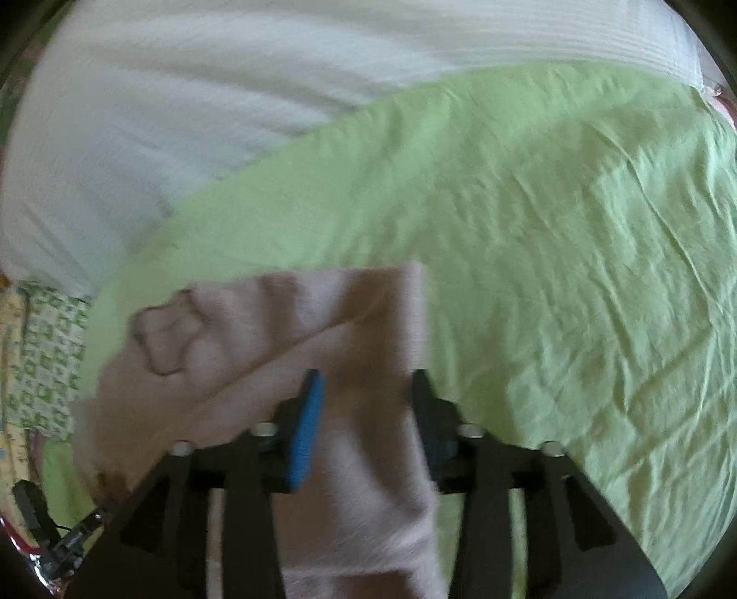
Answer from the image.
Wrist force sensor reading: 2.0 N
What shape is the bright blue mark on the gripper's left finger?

A narrow, upright strip

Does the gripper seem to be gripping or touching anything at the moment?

It doesn't seem to be gripping anything; its fingers are open above the brownish-pink cloth.

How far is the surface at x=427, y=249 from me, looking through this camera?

17.5 centimetres

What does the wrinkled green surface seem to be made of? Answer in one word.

Fabric

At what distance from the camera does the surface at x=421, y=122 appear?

18.7 centimetres

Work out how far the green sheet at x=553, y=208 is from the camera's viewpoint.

14.0 centimetres

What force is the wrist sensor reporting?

The wrist sensor is reporting a force of 2.0 N.

